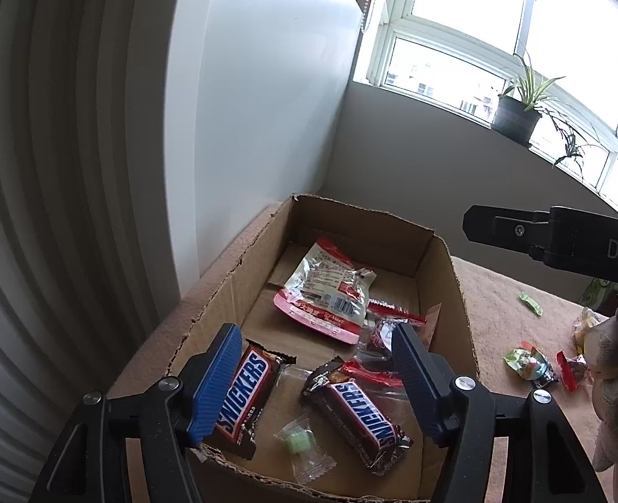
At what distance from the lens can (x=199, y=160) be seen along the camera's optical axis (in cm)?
20.9

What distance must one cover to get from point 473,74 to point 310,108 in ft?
4.19

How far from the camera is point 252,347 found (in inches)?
7.06

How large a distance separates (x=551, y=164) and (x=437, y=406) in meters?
0.91

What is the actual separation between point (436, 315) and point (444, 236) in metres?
0.66

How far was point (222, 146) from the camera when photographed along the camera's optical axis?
237 millimetres

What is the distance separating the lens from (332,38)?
410 mm

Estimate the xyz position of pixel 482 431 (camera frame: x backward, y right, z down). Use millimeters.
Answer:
(-51, 44, 46)

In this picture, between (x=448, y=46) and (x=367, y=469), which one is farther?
(x=448, y=46)

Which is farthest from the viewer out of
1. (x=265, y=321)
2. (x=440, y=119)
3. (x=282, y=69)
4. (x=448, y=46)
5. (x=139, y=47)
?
(x=448, y=46)

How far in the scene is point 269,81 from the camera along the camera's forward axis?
27.0 centimetres

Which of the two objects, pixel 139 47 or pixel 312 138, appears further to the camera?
pixel 312 138

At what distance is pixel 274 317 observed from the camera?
236 mm

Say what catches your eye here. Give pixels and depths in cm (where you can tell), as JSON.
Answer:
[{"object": "red-edged wrapper", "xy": [380, 332], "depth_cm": 20.3}, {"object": "white-and-red snack pouch", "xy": [327, 293], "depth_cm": 24.7}, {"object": "small clear-wrapped green candy", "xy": [299, 442]}, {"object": "cardboard box", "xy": [452, 297], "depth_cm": 21.5}]

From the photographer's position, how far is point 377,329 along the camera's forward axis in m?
0.21

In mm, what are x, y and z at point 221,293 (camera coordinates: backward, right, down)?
(-170, -55, 26)

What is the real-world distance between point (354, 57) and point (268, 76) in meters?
0.51

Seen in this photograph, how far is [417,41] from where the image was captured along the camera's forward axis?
3.542ft
